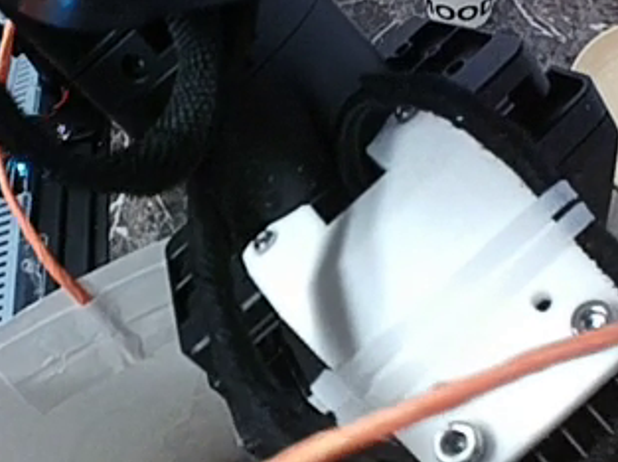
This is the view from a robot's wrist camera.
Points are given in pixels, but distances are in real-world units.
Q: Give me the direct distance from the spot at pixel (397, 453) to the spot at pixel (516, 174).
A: The distance is about 50 millimeters.
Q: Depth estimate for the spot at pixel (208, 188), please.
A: Looks like 140 millimeters.
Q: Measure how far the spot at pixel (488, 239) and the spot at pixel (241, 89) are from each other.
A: approx 54 millimeters
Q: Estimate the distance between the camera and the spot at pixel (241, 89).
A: The depth is 126 millimeters.
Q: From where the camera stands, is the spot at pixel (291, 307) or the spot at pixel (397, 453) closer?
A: The spot at pixel (397, 453) is closer to the camera.
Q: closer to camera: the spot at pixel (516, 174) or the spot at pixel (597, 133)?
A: The spot at pixel (516, 174) is the nearer one.
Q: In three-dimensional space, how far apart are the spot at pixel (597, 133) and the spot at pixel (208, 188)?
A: Close to 90 millimeters.
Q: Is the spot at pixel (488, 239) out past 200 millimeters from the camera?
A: No
